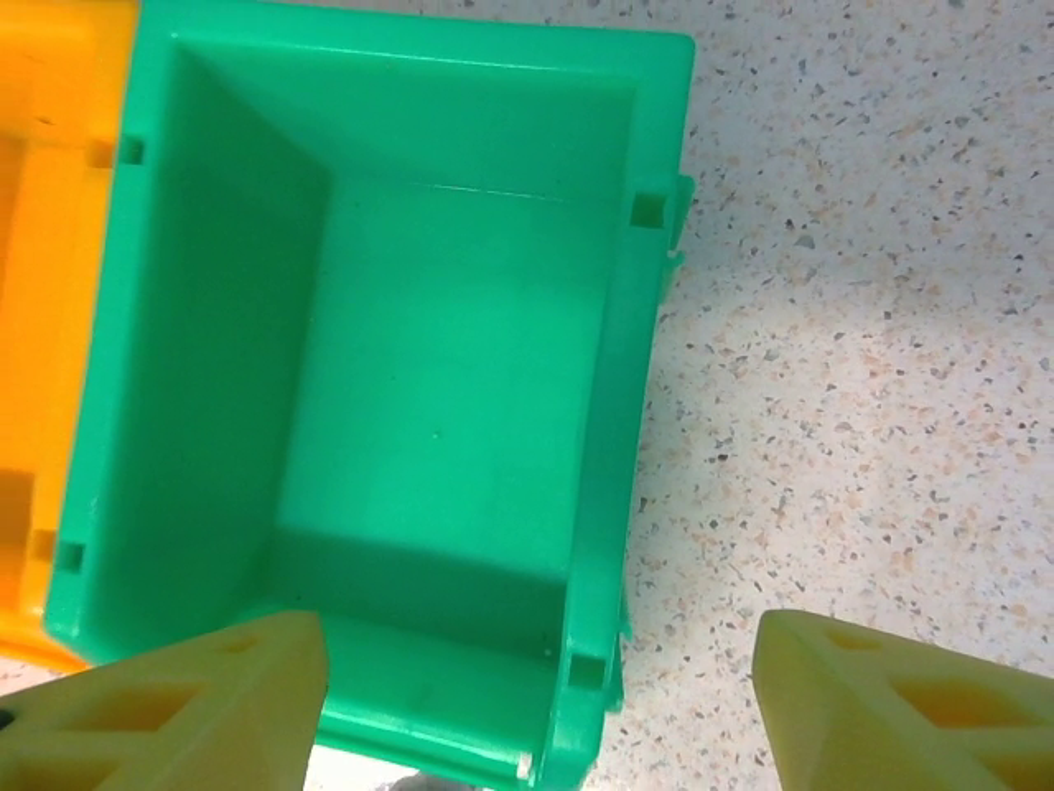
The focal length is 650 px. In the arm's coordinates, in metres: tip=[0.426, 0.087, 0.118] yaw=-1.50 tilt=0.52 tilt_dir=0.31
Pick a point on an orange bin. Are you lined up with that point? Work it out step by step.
Orange bin: at (50, 248)
Where the gripper would land: (560, 590)
Gap right in the picture ≈ -0.190 m
Gap up in the picture ≈ 0.098 m
Picture right, in the arm's axes = (cos(yaw), sin(yaw)) = (cos(-1.50), sin(-1.50)) = (0.071, -0.997)
Picture up, in the arm's axes = (-sin(yaw), cos(yaw)) = (0.997, 0.071)
Move = gap right * picture right + gap up * picture up = -0.190 * (0.071, -0.997) + 0.098 * (0.997, 0.071) = (0.084, 0.196) m
Target = tip + move = (0.426, 0.087) + (0.084, 0.196) = (0.510, 0.283) m
Distance to move = sqrt(0.084^2 + 0.196^2) = 0.213 m
Lined up (within 0.02 m)? 0.213 >= 0.02, so no
